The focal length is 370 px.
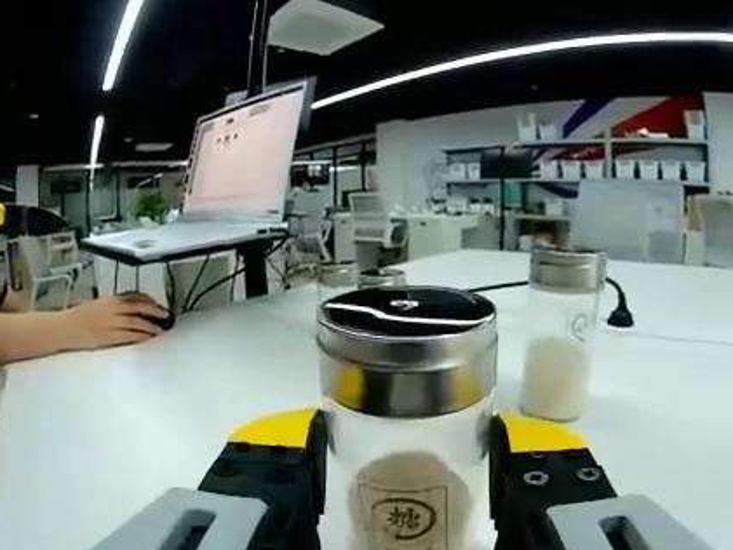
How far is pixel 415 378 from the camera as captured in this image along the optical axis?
89 mm

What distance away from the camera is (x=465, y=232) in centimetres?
383.7

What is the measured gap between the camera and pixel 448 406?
9.1 cm

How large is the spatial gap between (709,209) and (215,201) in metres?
2.10

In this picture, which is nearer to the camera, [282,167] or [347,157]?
[282,167]

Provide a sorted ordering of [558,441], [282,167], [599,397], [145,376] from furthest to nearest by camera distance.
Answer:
[282,167], [145,376], [599,397], [558,441]

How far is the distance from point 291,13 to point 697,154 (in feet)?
15.56

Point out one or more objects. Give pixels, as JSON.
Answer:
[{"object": "clear seasoning bottle", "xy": [410, 355]}]

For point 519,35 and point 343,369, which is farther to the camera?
point 519,35

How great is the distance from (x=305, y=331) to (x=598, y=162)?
4945 mm

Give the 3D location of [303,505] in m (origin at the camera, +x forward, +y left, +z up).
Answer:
(0.067, 0.015, -0.049)

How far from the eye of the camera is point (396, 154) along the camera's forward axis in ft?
18.63

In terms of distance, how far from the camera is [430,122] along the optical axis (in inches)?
210.20

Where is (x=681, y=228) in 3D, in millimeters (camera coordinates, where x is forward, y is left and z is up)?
(956, -1124, 147)

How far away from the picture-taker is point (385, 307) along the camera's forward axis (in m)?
0.11

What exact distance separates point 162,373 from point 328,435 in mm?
296

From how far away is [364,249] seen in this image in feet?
13.25

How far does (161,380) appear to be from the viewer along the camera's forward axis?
307 mm
